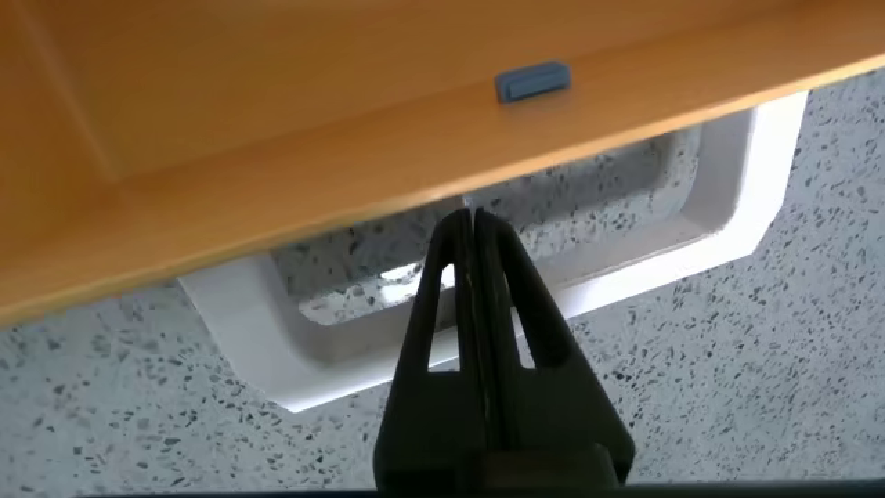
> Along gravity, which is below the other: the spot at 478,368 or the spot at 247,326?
the spot at 247,326
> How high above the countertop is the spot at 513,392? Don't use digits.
three inches
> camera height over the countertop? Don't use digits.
five inches
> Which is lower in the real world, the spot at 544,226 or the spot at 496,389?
the spot at 544,226
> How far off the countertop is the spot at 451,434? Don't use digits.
three inches
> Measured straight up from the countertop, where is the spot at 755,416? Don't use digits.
zero inches
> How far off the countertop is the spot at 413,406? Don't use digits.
three inches
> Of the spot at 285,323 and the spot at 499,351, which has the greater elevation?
the spot at 499,351
